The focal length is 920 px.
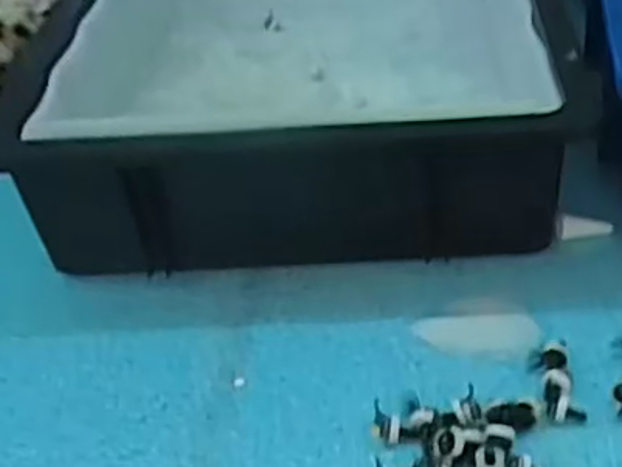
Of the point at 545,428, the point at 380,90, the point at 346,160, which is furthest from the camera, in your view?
the point at 380,90

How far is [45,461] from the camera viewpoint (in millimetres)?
419

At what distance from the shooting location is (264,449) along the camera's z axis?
1.341 feet

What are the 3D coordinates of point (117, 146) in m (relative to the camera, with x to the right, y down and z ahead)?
(-0.093, -0.042, 0.466)

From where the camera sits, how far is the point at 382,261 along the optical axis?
1.650 feet

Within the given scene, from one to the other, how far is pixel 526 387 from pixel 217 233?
7.23 inches

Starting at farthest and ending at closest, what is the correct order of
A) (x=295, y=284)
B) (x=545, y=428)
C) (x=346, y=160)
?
(x=295, y=284) > (x=346, y=160) > (x=545, y=428)

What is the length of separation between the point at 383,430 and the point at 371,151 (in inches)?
5.28

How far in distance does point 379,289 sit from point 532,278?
8.2 cm

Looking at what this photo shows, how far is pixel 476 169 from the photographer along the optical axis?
45.2 cm

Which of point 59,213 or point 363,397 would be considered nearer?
point 363,397

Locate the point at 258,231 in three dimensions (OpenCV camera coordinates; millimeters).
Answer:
(-27, 0, 495)

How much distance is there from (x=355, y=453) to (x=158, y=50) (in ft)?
1.32

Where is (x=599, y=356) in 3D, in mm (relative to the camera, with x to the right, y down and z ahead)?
(139, 59, 430)

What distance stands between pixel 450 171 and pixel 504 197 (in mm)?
40

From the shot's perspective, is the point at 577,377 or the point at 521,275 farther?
the point at 521,275

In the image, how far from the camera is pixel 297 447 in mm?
407

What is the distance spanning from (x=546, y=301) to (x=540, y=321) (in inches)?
0.63

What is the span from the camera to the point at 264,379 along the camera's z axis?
0.45 meters

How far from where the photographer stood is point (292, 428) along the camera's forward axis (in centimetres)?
41.6

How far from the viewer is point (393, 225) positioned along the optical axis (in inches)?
18.68

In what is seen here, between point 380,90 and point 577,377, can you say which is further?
point 380,90

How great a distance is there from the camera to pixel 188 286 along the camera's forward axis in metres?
0.51
